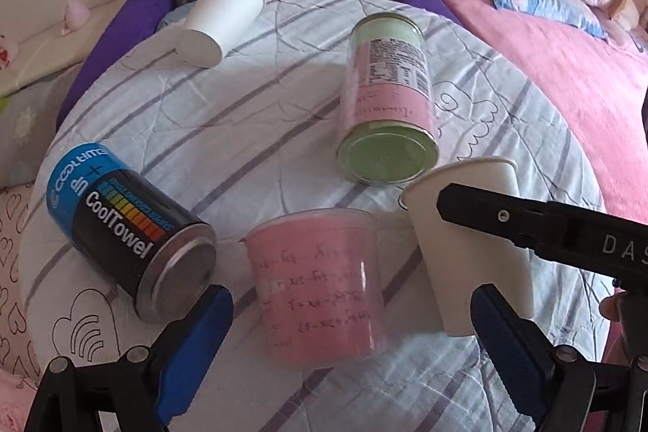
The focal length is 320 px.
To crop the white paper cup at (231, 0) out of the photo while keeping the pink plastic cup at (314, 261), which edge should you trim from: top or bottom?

top

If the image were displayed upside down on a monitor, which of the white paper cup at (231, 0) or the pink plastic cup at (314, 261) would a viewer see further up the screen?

the pink plastic cup

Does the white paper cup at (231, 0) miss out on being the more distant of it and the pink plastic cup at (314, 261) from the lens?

no

